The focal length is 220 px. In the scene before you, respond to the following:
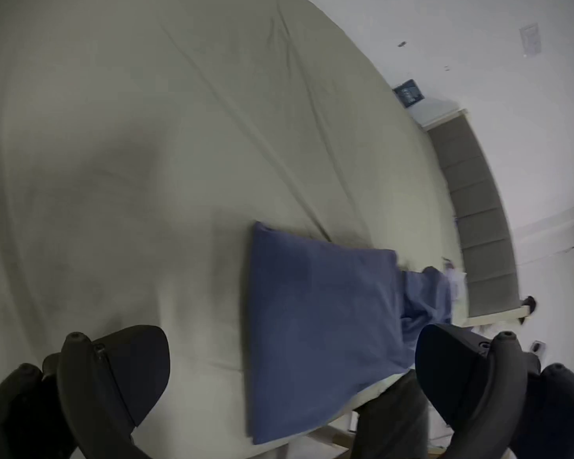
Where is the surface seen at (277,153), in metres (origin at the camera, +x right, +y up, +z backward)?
(-0.010, 0.074, -0.210)

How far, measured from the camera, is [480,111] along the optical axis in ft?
3.196

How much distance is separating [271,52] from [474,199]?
3.741ft

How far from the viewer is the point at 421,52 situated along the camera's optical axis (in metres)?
0.752

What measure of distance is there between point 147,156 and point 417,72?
4.409 feet

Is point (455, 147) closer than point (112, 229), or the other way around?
point (112, 229)

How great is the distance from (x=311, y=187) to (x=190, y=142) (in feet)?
0.430

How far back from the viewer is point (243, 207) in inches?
6.62

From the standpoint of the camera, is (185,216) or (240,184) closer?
(185,216)

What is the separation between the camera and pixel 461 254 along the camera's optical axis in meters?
0.849

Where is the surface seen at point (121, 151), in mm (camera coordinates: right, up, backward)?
(-104, 48, -110)

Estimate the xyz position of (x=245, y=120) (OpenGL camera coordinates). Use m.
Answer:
(-0.040, 0.102, -0.191)

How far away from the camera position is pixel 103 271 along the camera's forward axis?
0.093 m

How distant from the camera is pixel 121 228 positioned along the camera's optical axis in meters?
0.105

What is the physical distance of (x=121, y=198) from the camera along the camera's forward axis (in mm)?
107

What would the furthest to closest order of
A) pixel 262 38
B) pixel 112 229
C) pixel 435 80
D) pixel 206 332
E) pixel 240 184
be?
pixel 435 80 → pixel 262 38 → pixel 240 184 → pixel 206 332 → pixel 112 229

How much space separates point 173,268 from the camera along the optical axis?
0.122m

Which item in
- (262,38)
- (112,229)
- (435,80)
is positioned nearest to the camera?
(112,229)

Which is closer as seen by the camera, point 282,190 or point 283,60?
point 282,190

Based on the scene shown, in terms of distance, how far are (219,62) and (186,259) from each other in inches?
7.87

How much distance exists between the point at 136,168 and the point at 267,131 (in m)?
0.133

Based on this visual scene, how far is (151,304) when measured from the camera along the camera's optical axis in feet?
0.354

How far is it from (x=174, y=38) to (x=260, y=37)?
16.2 cm
